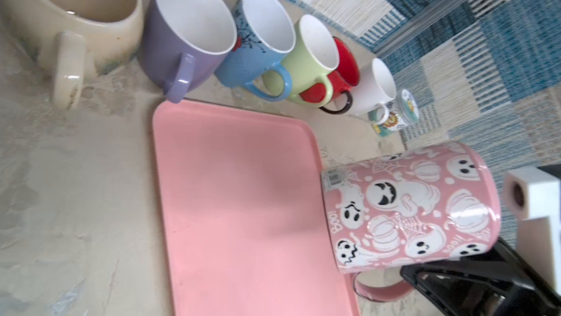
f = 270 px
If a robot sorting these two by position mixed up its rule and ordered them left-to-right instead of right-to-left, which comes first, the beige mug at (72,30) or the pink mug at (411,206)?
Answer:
The beige mug.
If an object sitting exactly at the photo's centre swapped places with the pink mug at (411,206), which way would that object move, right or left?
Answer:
Right.
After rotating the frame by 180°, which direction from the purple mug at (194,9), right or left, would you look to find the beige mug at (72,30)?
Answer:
Right.
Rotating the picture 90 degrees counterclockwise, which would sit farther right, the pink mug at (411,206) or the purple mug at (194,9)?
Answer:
The pink mug.
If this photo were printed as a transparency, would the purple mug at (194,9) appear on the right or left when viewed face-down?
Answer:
Right.
